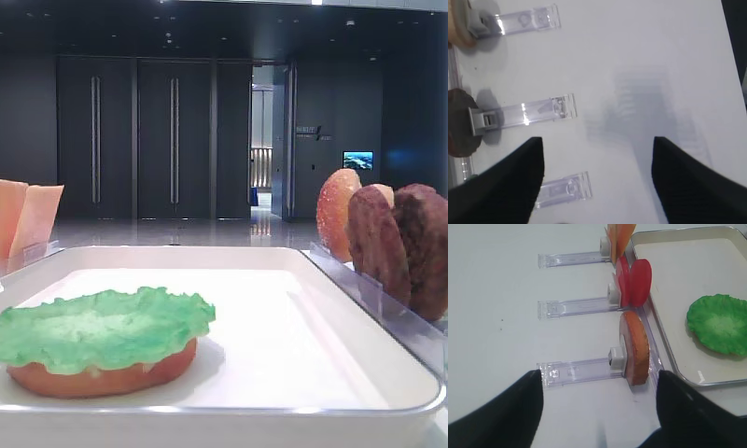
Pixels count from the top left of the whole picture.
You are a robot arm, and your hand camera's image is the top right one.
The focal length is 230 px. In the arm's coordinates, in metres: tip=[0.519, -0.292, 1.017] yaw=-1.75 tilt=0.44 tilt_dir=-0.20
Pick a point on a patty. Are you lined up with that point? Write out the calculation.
Patty: pixel (457, 123)
Going straight down, the gripper lands at: (595, 130)
Offset right in the image ≈ -0.165 m
Offset up in the image ≈ 0.012 m
Image right, in the arm's axes = (cos(yaw), sin(yaw)) = (cos(-1.75), sin(-1.75)) = (-0.178, -0.984)
Image up, in the arm's axes = (-sin(yaw), cos(yaw)) = (0.984, -0.178)
Move = offset right · image right + offset up · image up = -0.165 · (-0.178, -0.984) + 0.012 · (0.984, -0.178) = (0.041, 0.160) m
Target = tip + move = (0.519, -0.292) + (0.041, 0.160) = (0.560, -0.132) m
Distance to move = √(0.041² + 0.160²) = 0.165 m
Lined up (within 0.02 m)? 0.165 ≥ 0.02, so no
